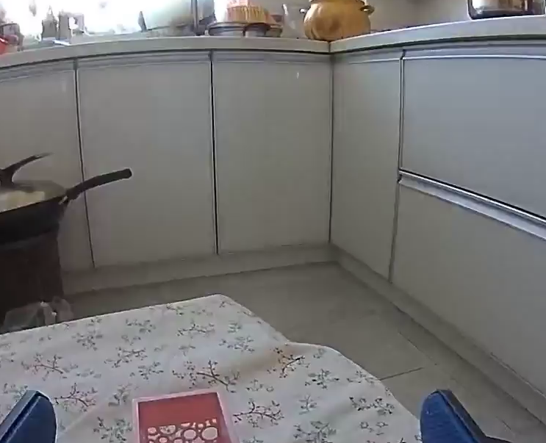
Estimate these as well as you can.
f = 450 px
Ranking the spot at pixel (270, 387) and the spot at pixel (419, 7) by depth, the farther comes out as the spot at pixel (419, 7).
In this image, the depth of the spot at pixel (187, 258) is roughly 145 centimetres.
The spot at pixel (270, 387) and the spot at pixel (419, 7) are 175 centimetres apart.
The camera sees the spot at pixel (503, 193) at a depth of 82 centimetres.
